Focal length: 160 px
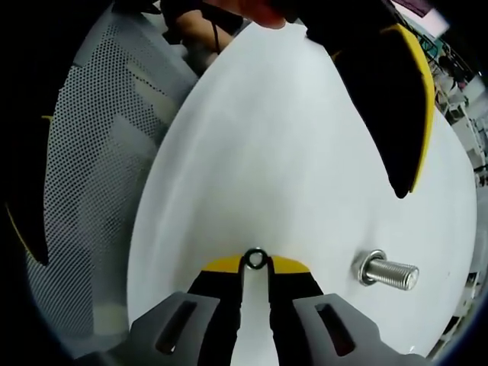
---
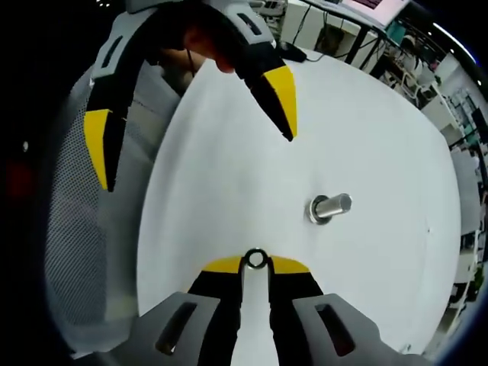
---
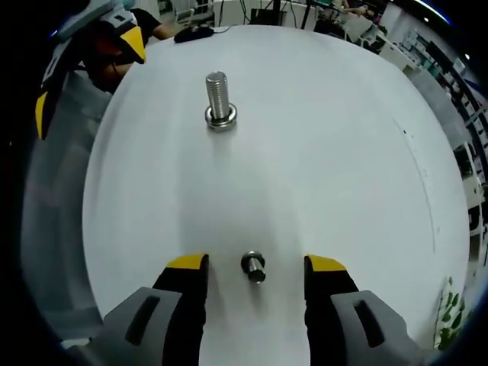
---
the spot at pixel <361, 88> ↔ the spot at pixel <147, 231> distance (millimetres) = 431
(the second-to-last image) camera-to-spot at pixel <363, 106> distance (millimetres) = 264
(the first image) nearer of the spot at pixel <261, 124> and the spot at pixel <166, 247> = spot at pixel <166, 247>
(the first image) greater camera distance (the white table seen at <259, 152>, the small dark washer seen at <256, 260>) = white table
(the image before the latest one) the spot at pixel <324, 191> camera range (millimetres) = 205
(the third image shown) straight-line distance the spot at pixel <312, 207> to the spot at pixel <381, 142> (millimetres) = 175
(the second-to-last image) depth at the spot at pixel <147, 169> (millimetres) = 213
